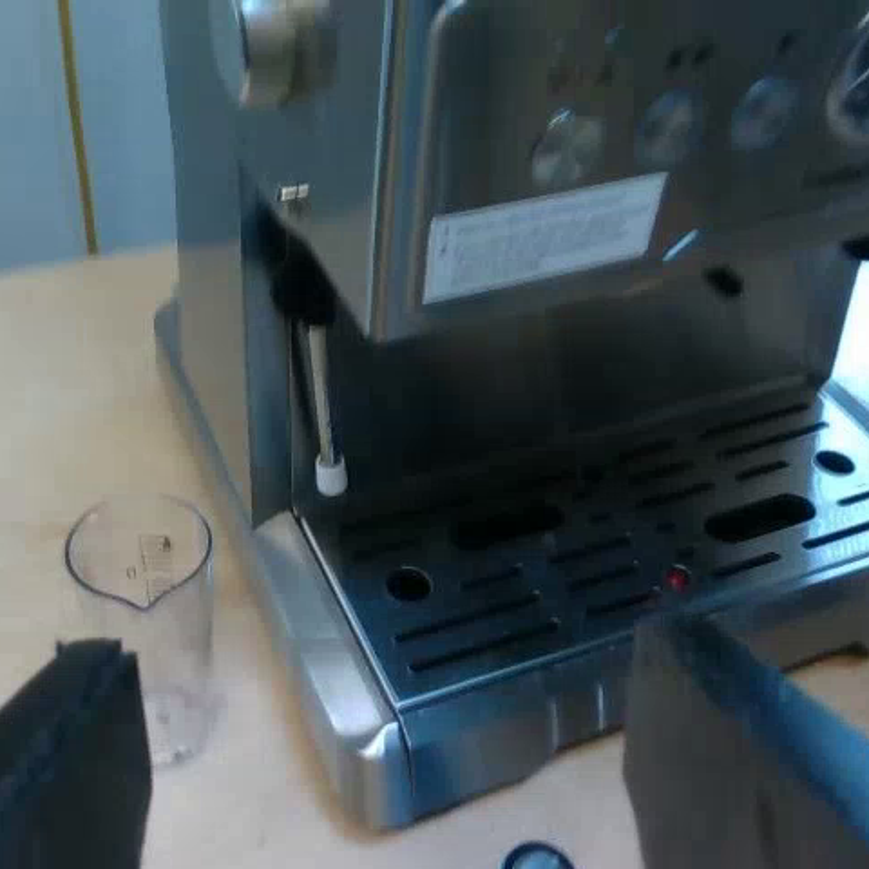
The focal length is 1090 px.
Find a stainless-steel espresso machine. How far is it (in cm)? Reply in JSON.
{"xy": [518, 163], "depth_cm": 27.7}
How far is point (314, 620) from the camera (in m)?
0.448
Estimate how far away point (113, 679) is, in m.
0.105
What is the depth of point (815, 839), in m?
0.077
